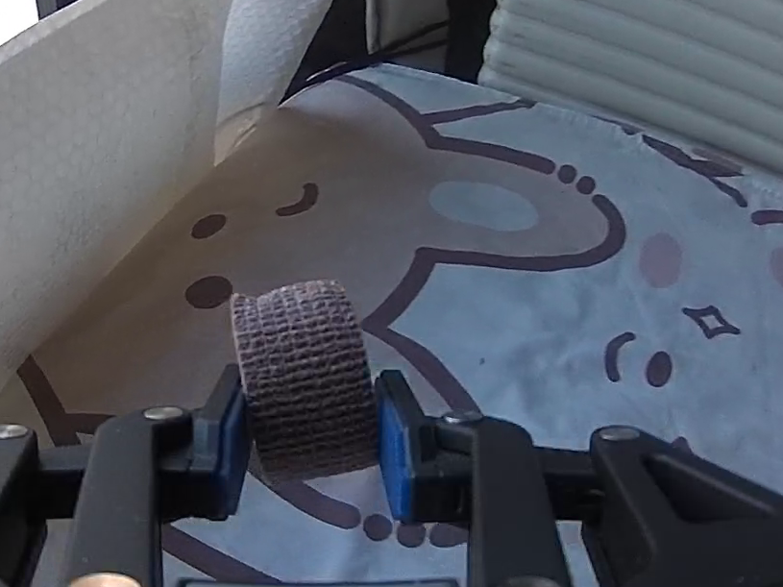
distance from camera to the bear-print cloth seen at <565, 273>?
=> Roughly 39.2 cm.
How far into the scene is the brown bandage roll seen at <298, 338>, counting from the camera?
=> Roughly 13.6 cm.
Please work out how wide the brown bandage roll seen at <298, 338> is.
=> Roughly 2.4 cm.
